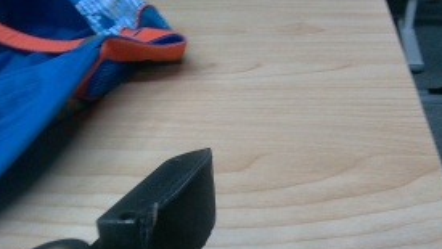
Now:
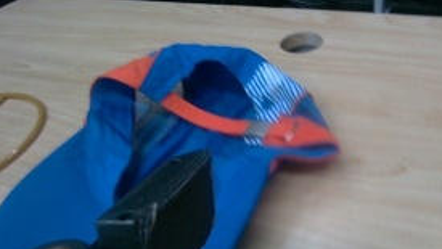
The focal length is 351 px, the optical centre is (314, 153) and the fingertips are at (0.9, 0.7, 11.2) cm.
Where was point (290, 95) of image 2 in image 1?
[130, 8]
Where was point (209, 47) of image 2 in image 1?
out of view
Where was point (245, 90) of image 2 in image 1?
[76, 8]
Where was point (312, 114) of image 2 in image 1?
[159, 25]
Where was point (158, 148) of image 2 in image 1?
out of view
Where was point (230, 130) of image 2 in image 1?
[59, 50]
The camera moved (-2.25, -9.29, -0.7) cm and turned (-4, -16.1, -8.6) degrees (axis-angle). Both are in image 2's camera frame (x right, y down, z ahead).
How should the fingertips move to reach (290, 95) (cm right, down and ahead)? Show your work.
In image 1: (130, 8)
Lens distortion: small
With the camera's turn undone = (130, 8) rotated by (4, 16.1, 8.6) degrees = (261, -24)
Shift in y = -24 - 95 = -119 px
Pixels from centre = -24 - 153 = -177 px
Depth = (focal length * move down - pixels from centre * move ahead) / shift = (351 * (-9.29) - (-177) * (-0.7)) / (-119) = (-3260.79 - 123.9) / (-119) = -3384.69 / (-119) = 28.4 cm
Right of the camera = (x - centre x) * depth / focal length = (290 - 314) * 28.4 / 351 = -1.9 cm
Down from the camera = (y - centre y) * depth / focal length = (95 - 153) * 28.4 / 351 = -4.7 cm
From the fingertips = (right, down, depth) - fingertips = (-1.9, -4.7, 28.4) - (0.9, 0.7, 11.2) = (-2.8, -5.4, 17.2) cm
Is that point where the fingertips would close? no
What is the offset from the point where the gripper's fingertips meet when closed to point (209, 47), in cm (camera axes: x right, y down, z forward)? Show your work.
In image 1: out of view, so can't triangulate
Depth ~ 29.5 cm
Right of the camera = (x - centre x) * depth / focal length = (209 - 314) * 29.5 / 351 = -8.8 cm
Down from the camera = (y - centre y) * depth / focal length = (47 - 153) * 29.5 / 351 = -8.9 cm
From the fingertips = (right, down, depth) - fingertips = (-8.8, -8.9, 29.5) - (0.9, 0.7, 11.2) = (-9.7, -9.6, 18.3) cm
Is that point where the fingertips would close? no
